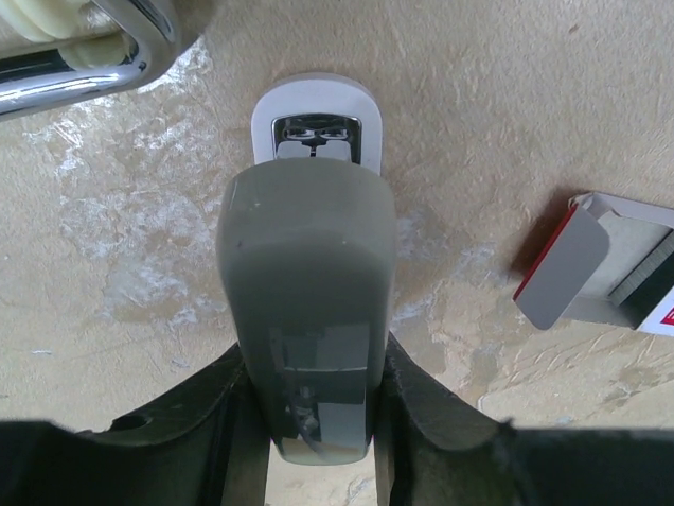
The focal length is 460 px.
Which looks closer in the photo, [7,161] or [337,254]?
[337,254]

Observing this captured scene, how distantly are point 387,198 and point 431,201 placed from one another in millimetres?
57

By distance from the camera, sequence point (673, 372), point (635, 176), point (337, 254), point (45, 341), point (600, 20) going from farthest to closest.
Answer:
1. point (673, 372)
2. point (45, 341)
3. point (635, 176)
4. point (600, 20)
5. point (337, 254)

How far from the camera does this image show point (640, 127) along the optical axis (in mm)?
115

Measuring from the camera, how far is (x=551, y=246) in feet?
0.40

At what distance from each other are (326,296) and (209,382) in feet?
0.13

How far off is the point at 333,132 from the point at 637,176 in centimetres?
8.7

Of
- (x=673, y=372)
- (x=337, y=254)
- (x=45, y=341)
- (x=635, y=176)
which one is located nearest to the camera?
(x=337, y=254)

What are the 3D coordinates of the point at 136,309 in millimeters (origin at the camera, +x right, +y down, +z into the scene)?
(-62, 17, 143)

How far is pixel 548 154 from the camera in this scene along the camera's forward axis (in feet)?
0.39

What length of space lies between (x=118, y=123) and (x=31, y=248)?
0.05 meters

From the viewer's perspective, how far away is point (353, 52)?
10.1 centimetres

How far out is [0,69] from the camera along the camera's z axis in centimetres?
9.0

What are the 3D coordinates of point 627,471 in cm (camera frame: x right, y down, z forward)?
(2.0, 1.5, 3.1)

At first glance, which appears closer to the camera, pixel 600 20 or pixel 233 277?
pixel 233 277

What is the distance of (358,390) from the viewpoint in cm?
9.2

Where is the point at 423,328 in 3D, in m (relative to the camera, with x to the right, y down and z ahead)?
(0.030, 0.026, 0.155)

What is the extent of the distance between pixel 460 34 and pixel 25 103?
92 mm

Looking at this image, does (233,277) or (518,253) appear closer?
(233,277)

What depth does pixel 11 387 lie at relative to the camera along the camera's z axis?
162 millimetres

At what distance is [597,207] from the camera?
120 millimetres

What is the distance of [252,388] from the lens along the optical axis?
0.331ft

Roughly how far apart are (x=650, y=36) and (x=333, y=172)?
8.8 cm
